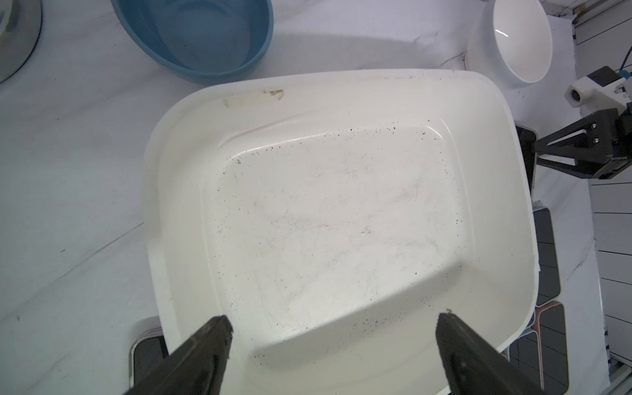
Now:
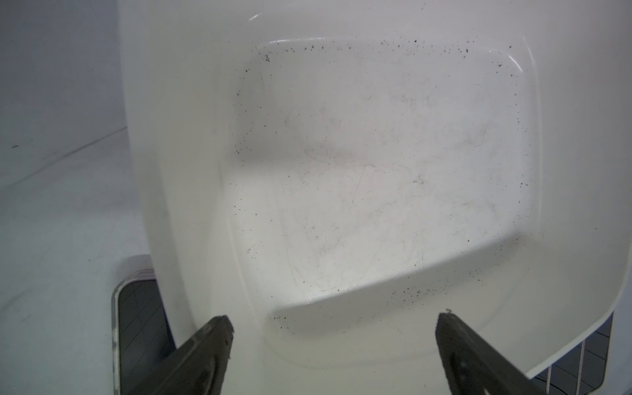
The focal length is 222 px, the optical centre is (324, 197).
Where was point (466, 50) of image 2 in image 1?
[393, 128]
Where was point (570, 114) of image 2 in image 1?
[481, 167]
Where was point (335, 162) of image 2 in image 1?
[295, 227]
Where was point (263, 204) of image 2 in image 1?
[241, 267]
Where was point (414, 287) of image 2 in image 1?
[372, 318]
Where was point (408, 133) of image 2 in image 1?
[352, 197]
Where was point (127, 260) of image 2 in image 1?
[139, 323]
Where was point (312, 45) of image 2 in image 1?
[271, 147]
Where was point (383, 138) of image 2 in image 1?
[332, 204]
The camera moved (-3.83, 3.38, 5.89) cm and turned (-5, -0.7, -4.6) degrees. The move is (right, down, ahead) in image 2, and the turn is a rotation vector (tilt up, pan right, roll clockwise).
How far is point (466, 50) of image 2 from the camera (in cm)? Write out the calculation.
In image 1: (393, 128)
Lens distortion: small, but non-square pixels can throw off triangulation
Depth: about 21.4 cm
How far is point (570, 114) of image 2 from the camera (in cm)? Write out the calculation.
In image 1: (481, 167)
Lens distortion: small
With the camera's turn undone = (481, 167) rotated by (5, 0.7, 4.6) degrees = (490, 160)
Shift in x = 490 - 570 = -80 px
Pixels from centre = 490 - 324 = 166 px
Depth = (focal length * move right - pixels from centre * move ahead) / shift = (222 * (-3.83) - 166 * 5.89) / (-80) = (-850.26 - 977.74) / (-80) = -1828 / (-80) = 22.9 cm
